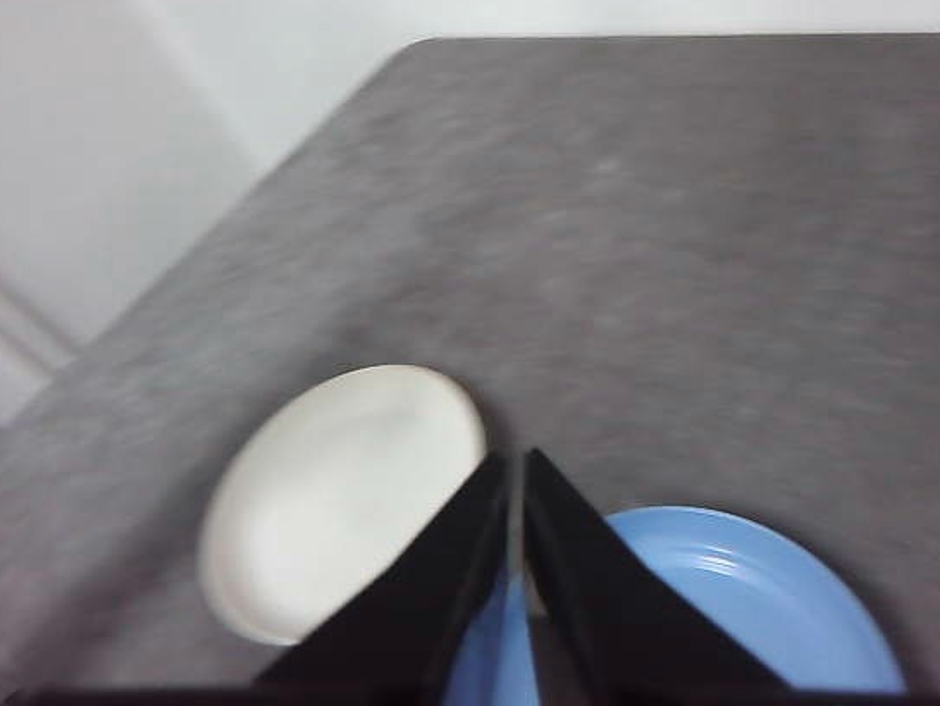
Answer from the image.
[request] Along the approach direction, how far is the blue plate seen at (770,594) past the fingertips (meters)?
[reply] Around 0.202m forward.
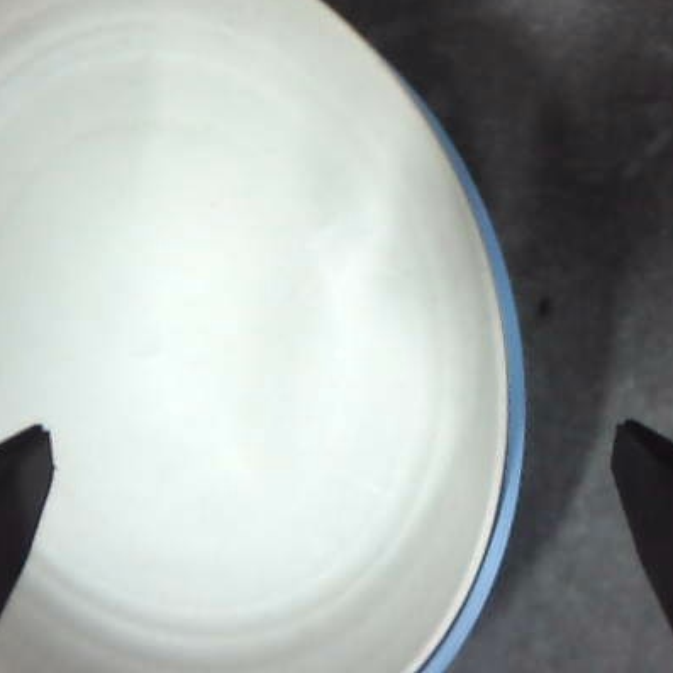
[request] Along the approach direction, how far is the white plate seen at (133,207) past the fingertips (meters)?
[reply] Around 0.101m forward.
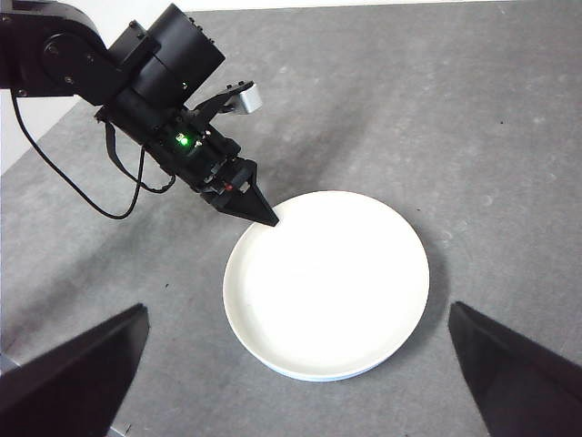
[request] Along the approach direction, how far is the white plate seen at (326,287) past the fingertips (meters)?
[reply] Around 0.274m forward.
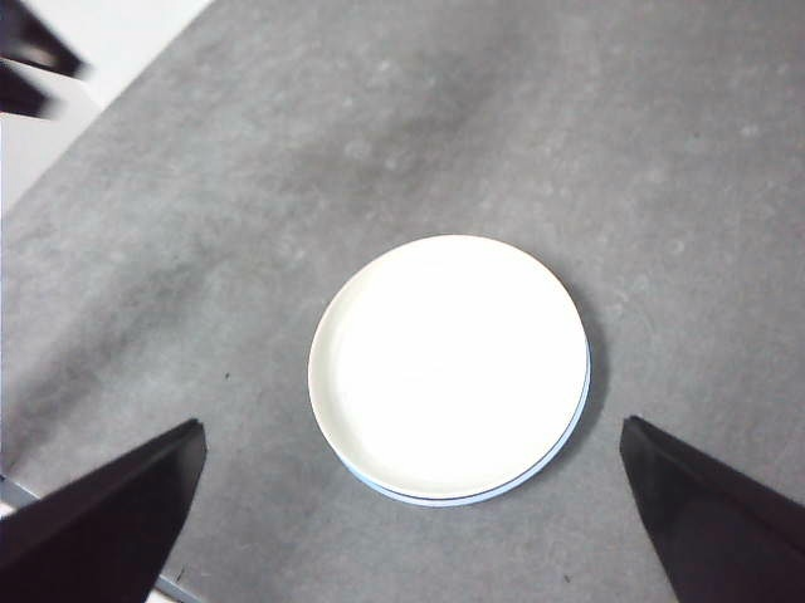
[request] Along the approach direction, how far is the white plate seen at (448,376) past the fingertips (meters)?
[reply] Around 0.277m forward.
